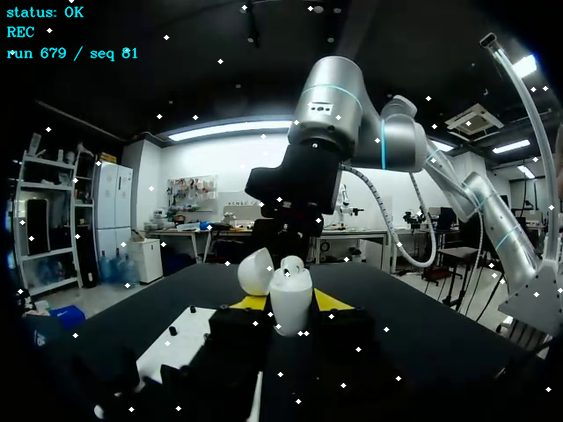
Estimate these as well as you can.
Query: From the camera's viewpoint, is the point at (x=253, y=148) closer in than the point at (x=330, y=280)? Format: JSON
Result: {"answer": false}
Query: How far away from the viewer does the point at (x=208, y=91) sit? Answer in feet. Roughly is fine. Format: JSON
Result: {"answer_ft": 8}
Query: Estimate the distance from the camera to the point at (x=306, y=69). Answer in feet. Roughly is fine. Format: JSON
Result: {"answer_ft": 7}
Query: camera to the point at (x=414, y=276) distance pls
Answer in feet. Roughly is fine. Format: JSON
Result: {"answer_ft": 8}
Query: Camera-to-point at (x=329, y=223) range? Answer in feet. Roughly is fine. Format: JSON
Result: {"answer_ft": 10}
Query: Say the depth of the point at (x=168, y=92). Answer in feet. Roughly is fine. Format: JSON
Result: {"answer_ft": 7}
